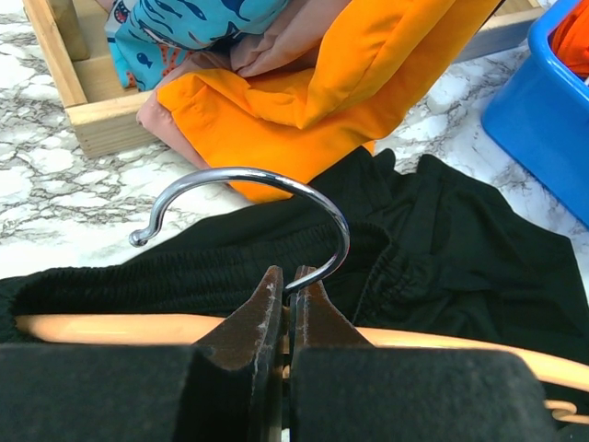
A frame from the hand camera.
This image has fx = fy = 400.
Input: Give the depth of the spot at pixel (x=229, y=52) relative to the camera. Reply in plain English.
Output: Roughly 31.5 centimeters.
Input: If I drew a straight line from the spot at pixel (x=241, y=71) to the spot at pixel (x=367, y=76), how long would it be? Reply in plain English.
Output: It comes to 13.4 centimeters.
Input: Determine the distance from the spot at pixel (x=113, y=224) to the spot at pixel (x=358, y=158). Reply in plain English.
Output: Estimated: 21.3 centimeters.
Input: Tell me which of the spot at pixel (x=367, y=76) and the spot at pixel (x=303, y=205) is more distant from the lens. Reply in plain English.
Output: The spot at pixel (x=303, y=205) is the more distant one.
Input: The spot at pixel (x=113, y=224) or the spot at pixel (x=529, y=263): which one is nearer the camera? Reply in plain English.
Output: Closer: the spot at pixel (x=113, y=224)
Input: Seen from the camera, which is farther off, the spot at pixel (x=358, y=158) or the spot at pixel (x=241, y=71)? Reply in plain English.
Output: The spot at pixel (x=358, y=158), I'd say.
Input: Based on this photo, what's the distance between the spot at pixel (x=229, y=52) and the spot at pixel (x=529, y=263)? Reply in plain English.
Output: Close to 35.6 centimeters.
